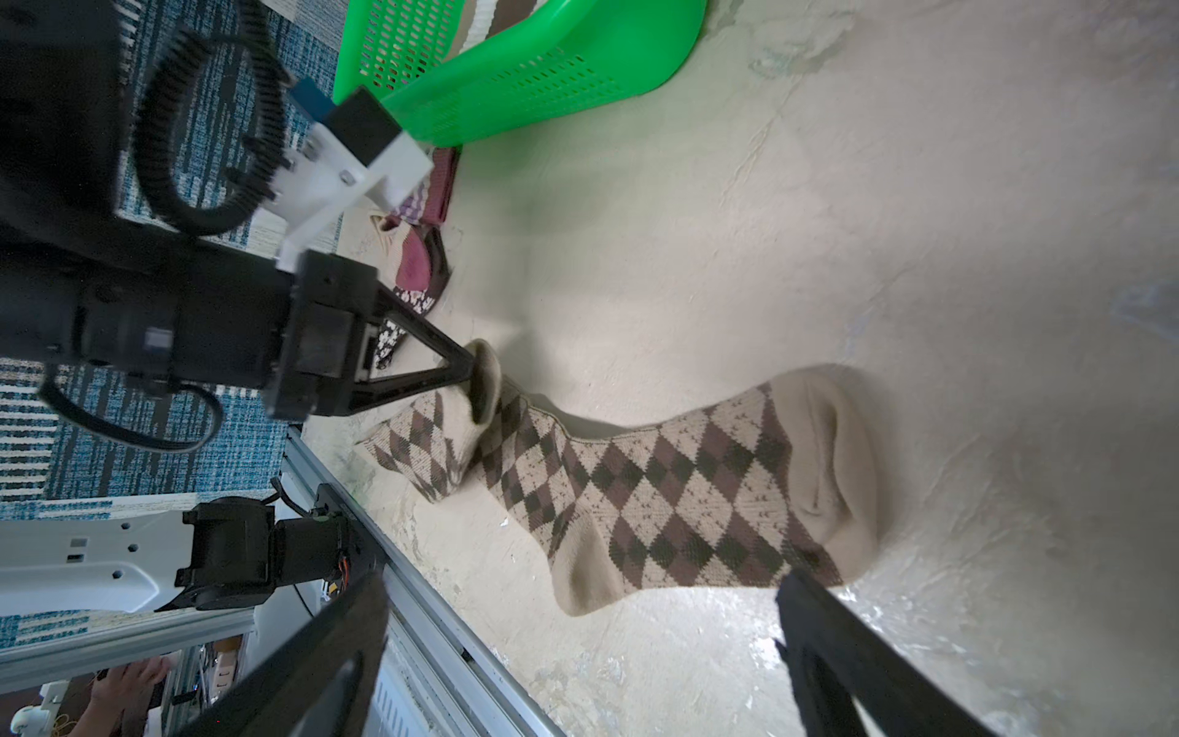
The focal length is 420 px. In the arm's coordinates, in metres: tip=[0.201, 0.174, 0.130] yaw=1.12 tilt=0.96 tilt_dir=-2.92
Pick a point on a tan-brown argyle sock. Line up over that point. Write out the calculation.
Tan-brown argyle sock: pixel (726, 495)
Where the gripper would land: (765, 540)
Error right in the image ≈ -0.016 m
Error up in the image ≈ 0.018 m
Image right, in the arm's axes = (cos(yaw), sin(yaw)) = (cos(1.12), sin(1.12)) = (0.436, 0.900)
Image up, in the arm's axes = (-sin(yaw), cos(yaw)) = (-0.900, 0.436)
Move = error right × image right + error up × image up = -0.016 × (0.436, 0.900) + 0.018 × (-0.900, 0.436) = (-0.023, -0.007) m
New position = tip + move = (0.201, 0.174) + (-0.023, -0.007) = (0.178, 0.167) m
Distance to move = √((-0.023)² + (-0.007)²) = 0.024 m
Already lined up (within 0.02 m)? 0.024 ≥ 0.02, so no
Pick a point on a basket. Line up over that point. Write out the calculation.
Basket: pixel (583, 54)
Where the gripper would land: (765, 540)
Error right in the image ≈ -0.049 m
Error up in the image ≈ 0.224 m
Image right, in the arm's axes = (cos(yaw), sin(yaw)) = (cos(1.12), sin(1.12)) = (0.436, 0.900)
Image up, in the arm's axes = (-sin(yaw), cos(yaw)) = (-0.900, 0.436)
Move = error right × image right + error up × image up = -0.049 × (0.436, 0.900) + 0.224 × (-0.900, 0.436) = (-0.223, 0.054) m
New position = tip + move = (0.201, 0.174) + (-0.223, 0.054) = (-0.022, 0.228) m
Distance to move = √((-0.223)² + 0.054²) = 0.229 m
Already lined up (within 0.02 m)? 0.229 ≥ 0.02, so no
